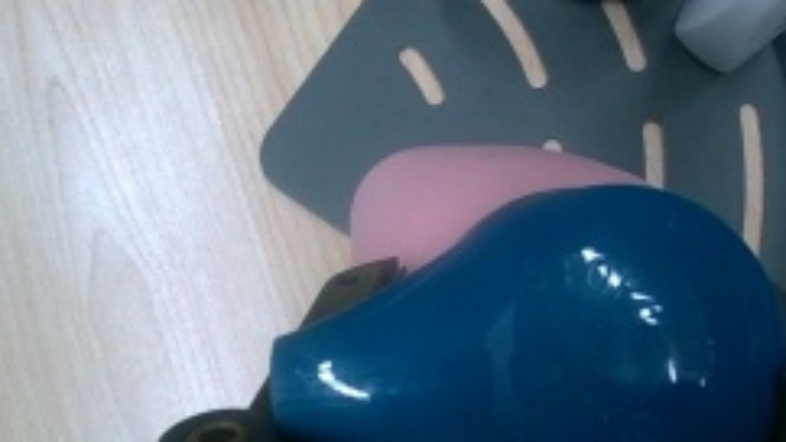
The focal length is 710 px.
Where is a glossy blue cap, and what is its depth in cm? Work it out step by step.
Location: (553, 375)
Edge pixels: (398, 286), (772, 417)
Apparent size = √((772 - 398)² + (417 - 286)²) = 396 px
Physical size ≈ 4.5 cm
Distance from the camera = focal length · physical size / apparent size = 710 · 4.5 / 396 = 8.1 cm
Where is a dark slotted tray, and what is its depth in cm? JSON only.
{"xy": [355, 115], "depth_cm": 26.7}
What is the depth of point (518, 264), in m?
0.08
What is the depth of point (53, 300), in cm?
25.5
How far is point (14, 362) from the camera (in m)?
0.25
